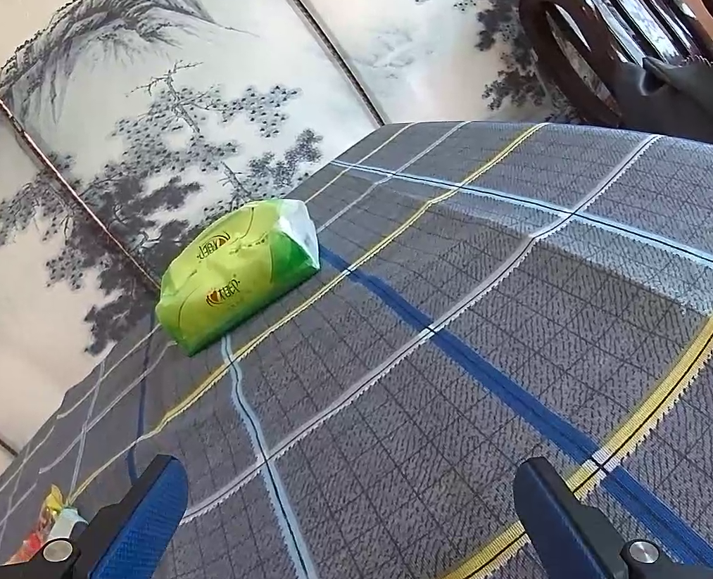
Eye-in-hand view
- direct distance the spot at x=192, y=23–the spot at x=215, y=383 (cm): 61.4
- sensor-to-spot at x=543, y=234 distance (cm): 21.5
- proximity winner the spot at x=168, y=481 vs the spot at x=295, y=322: spot at x=168, y=481
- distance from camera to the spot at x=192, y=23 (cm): 58.1
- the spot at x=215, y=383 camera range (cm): 28.4
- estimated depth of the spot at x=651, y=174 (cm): 20.1
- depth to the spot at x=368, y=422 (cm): 18.5
